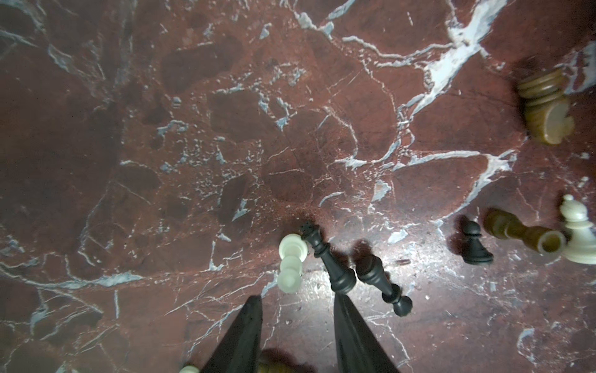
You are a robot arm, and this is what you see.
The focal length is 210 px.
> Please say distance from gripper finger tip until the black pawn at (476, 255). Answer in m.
0.116 m.
